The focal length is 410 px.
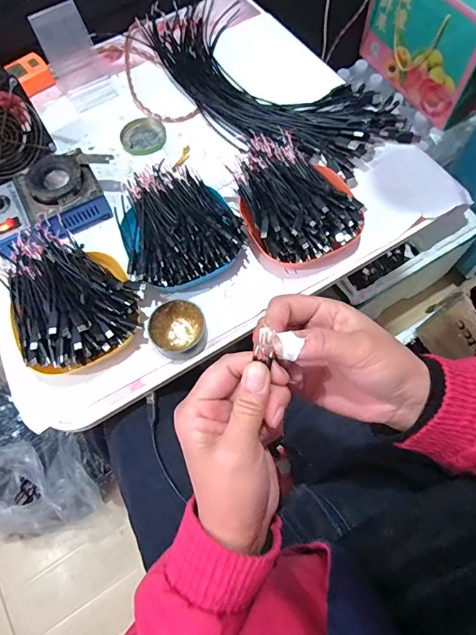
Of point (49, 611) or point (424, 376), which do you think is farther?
point (49, 611)

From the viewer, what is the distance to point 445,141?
3.163 feet

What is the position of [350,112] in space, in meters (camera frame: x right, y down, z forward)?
(0.160, -0.292, 0.587)

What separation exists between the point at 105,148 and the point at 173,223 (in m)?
0.217

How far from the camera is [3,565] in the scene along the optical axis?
855 millimetres

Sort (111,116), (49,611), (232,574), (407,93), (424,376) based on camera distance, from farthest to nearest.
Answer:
1. (407,93)
2. (49,611)
3. (111,116)
4. (424,376)
5. (232,574)

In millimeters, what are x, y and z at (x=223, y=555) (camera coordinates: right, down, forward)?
(-9, 145, 253)

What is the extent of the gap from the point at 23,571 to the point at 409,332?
0.904 meters

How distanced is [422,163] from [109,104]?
479mm

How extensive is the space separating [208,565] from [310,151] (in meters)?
0.511

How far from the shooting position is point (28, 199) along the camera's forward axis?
1.707ft

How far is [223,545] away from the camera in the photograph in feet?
0.834

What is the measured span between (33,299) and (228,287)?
0.219 metres

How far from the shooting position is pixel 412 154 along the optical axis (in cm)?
56.8

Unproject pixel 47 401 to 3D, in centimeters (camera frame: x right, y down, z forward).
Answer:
(-21.1, 9.3, 45.7)

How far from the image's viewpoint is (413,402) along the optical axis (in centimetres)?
28.8

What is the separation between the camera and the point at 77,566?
0.854 meters

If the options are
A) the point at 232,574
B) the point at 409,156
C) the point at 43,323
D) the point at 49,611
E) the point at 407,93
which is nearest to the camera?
the point at 232,574

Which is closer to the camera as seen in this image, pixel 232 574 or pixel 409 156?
pixel 232 574

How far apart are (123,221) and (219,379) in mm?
322

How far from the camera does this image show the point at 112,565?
2.833 ft

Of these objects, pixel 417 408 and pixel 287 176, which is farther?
pixel 287 176

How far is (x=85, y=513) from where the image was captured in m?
0.773
